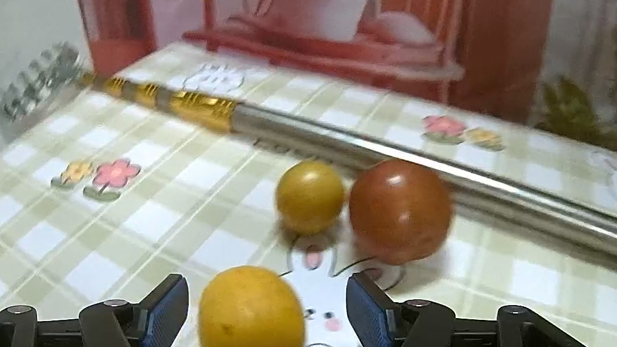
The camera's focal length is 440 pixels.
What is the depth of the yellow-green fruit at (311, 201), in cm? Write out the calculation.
Real size ~ 5.0 cm
Edges: (299, 162), (322, 234)
Size in pixels = sqrt((322 - 299)**2 + (234 - 162)**2) = 76 px
Distance from the camera = focal length * real size / size in pixels = 440 * 5.0 / 76 = 28.9 cm
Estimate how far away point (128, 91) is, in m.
0.471
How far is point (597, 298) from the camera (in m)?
0.231
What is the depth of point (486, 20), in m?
0.530
